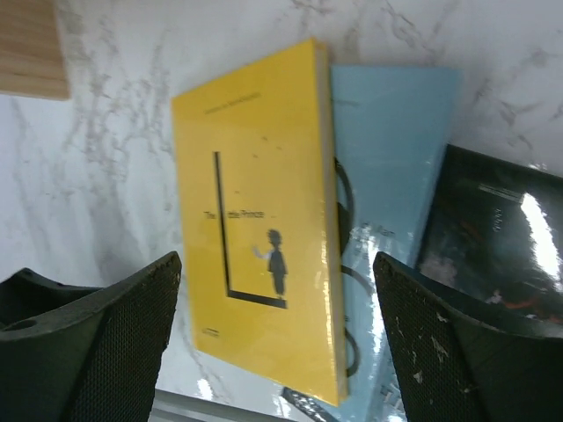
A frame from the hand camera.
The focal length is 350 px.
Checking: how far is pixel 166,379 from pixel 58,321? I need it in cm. The direct distance between pixel 166,379 and pixel 58,321 works out to 33.6 cm.
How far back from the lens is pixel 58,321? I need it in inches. Pixel 58,321 has a depth from the camera of 3.1 in.
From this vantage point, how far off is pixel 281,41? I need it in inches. The distance from the camera to pixel 281,41 is 9.6 in.
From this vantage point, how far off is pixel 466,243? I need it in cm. Relative to the camera, pixel 466,243 sits at a depth of 18.5 cm.
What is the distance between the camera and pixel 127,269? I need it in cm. Seen from the camera, pixel 127,269 lies at a depth of 37.2 cm.
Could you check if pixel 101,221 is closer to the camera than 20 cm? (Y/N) N.
